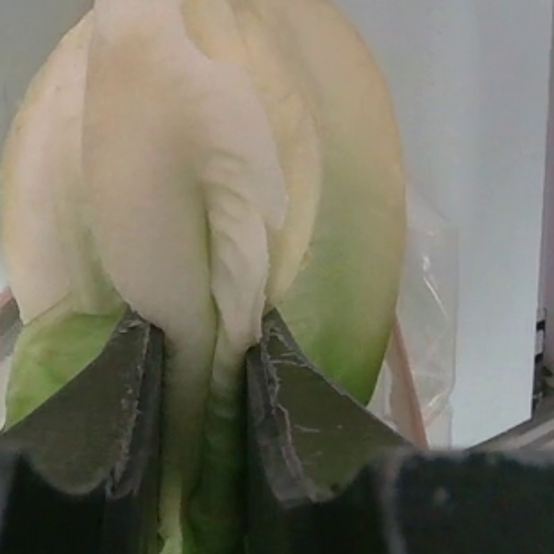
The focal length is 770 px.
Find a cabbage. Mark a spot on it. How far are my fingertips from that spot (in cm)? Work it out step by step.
Where the fingertips would meet: pixel (211, 321), depth ~ 14.9 cm
Cabbage: pixel (201, 172), depth ~ 12.0 cm
Ahead = object depth - fingertip depth = 12.0 - 14.9 = -2.9 cm
Right of the fingertips ~ -0.1 cm
Down from the fingertips ~ -2.7 cm
Straight-line distance = sqrt(ahead**2 + right**2 + down**2) = sqrt((-2.9)**2 + (-0.1)**2 + (-2.7)**2) = 4.0 cm
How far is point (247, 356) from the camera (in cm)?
11.3
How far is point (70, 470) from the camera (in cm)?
7.1
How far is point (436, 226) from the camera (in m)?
0.529
